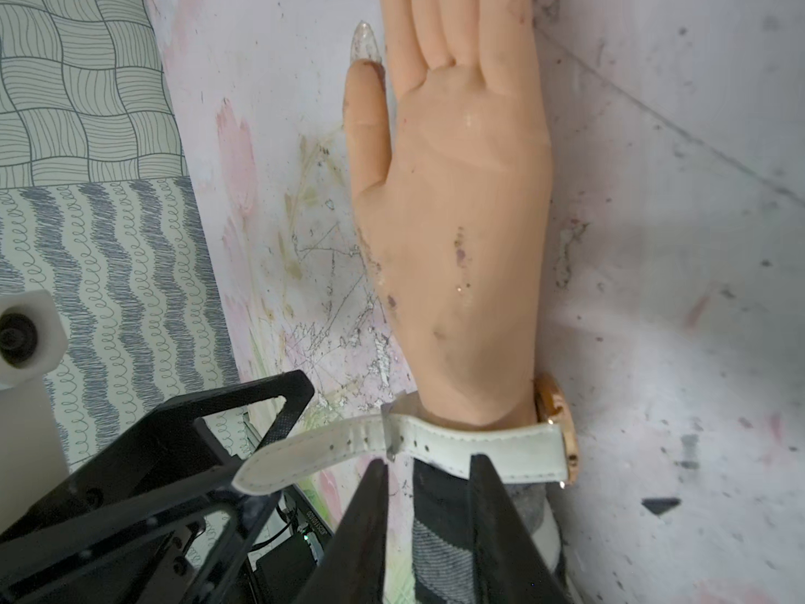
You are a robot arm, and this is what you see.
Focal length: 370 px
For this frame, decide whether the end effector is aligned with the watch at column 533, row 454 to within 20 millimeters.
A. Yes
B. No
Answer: B
